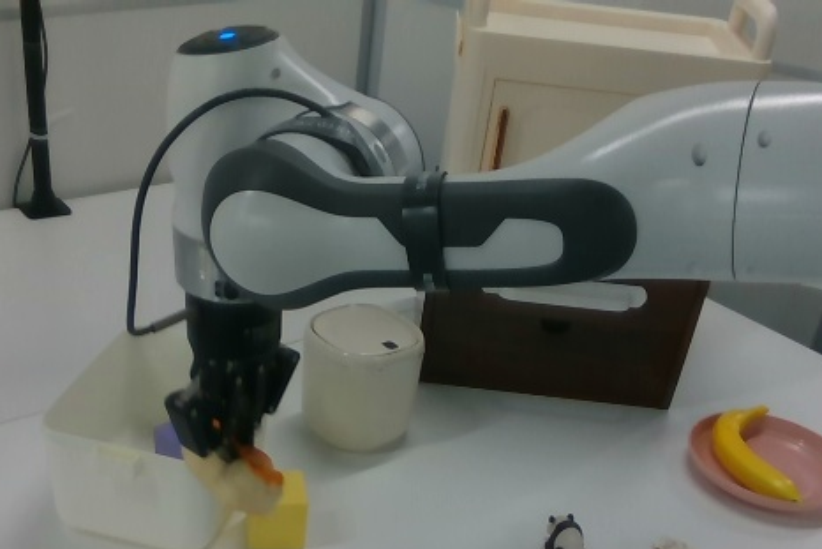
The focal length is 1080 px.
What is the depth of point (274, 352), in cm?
88.0
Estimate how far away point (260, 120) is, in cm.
70.7
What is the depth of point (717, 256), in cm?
59.0
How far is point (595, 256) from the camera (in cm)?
58.5
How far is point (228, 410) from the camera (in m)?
0.868
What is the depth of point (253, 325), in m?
0.806
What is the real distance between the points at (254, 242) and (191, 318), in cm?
20.1
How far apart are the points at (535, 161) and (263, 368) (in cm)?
33.5
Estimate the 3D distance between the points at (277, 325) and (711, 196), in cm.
35.9
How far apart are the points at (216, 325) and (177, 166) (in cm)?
12.4
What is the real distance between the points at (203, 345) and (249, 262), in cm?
19.3
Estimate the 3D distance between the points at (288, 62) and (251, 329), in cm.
19.9
